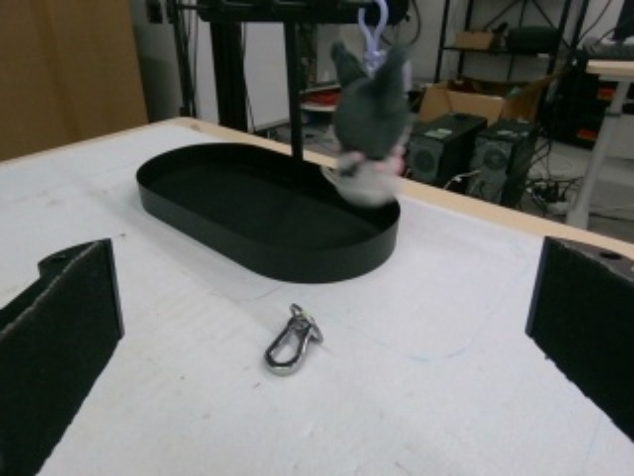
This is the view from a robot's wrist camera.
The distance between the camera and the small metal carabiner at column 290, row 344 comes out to 27.4 cm.
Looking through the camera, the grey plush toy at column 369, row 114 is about 32.9 cm away.
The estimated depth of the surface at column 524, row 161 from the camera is 175.3 cm.
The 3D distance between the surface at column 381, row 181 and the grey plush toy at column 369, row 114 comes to 6.2 cm.
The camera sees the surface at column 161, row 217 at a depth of 40.8 cm.
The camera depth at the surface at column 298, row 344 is 27.5 cm.
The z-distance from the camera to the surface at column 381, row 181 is 36.8 cm.
